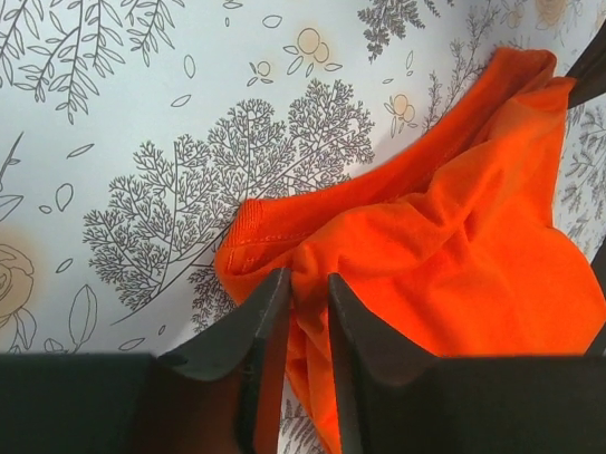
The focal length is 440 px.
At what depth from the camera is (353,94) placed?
19.5 centimetres

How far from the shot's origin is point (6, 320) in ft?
0.436

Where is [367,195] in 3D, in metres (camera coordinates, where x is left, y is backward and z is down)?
(-0.030, -0.205, -0.015)

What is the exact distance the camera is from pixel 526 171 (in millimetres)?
237

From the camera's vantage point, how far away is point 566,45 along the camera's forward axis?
11.56 inches

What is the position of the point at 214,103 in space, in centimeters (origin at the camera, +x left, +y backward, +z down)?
(3.2, -15.9, -4.5)

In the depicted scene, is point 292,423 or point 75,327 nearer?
point 75,327

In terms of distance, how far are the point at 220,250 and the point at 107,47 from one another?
0.077 metres

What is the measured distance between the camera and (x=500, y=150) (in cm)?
20.0

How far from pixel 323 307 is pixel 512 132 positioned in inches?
5.09

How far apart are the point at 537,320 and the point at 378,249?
5.55 inches

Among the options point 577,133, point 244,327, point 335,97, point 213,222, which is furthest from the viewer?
point 577,133

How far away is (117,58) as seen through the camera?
13.8 centimetres

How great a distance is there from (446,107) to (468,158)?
47mm

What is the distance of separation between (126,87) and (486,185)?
0.158 meters

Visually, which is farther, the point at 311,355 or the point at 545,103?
the point at 545,103

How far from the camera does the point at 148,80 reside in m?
0.144

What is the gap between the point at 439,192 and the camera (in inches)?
7.53

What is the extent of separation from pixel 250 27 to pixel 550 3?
22.1cm

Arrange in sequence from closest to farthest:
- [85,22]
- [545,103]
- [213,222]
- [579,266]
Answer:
[85,22] → [213,222] → [545,103] → [579,266]

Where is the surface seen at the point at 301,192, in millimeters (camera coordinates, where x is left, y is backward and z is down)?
(0, -188, -15)

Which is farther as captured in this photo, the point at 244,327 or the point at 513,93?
the point at 513,93

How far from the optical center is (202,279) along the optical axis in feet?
0.553
